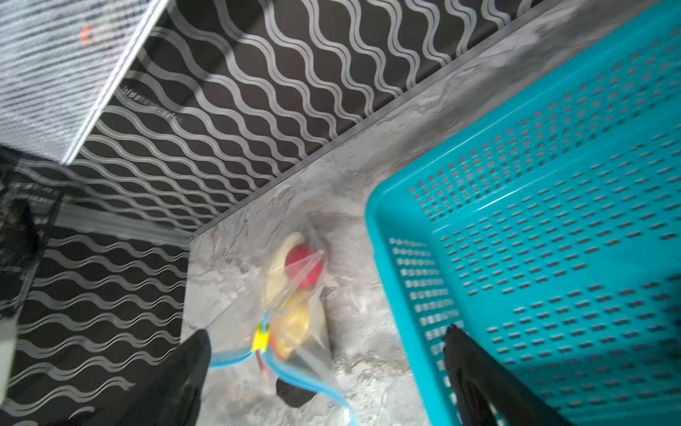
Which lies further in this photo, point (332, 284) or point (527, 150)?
point (332, 284)

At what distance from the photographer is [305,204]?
46.0cm

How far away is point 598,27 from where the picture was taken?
26.4 centimetres

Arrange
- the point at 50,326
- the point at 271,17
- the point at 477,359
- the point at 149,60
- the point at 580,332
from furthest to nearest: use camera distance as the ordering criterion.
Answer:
1. the point at 50,326
2. the point at 149,60
3. the point at 271,17
4. the point at 580,332
5. the point at 477,359

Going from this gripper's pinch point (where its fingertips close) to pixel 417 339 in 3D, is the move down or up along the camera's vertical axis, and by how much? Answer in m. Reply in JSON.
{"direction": "down", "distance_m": 0.050}

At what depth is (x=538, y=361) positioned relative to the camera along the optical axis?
0.719ft

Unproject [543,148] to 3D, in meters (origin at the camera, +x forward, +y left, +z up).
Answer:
(0.228, -0.207, 0.052)

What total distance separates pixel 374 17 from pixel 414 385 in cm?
43.7

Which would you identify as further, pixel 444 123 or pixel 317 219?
pixel 317 219

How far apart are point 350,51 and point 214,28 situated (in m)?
0.187

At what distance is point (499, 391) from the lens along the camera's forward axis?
0.068 metres

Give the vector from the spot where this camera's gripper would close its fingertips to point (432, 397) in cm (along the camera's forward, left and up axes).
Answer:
(8.1, -7.8, -8.2)

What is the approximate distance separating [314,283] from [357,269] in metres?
0.070

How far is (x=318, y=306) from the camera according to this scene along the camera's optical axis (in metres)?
0.351

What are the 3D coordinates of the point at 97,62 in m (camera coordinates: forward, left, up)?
(0.190, 0.185, 0.108)

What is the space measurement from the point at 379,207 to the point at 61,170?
62.2 centimetres

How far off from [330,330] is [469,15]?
0.469m

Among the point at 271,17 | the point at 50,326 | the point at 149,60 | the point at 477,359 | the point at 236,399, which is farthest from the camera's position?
the point at 50,326

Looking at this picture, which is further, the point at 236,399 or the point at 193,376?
the point at 236,399

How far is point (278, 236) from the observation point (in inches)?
18.85

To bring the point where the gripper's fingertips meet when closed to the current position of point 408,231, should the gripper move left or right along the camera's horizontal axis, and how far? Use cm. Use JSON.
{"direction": "right", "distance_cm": 9.2}

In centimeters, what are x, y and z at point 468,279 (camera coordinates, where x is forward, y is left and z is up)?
(26.7, -15.7, -7.7)

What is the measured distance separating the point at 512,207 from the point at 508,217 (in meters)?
0.012

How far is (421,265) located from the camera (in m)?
0.258

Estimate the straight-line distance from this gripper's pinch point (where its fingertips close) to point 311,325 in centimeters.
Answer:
25.8

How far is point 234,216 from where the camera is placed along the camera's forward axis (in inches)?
23.43

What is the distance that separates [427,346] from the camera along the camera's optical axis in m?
0.193
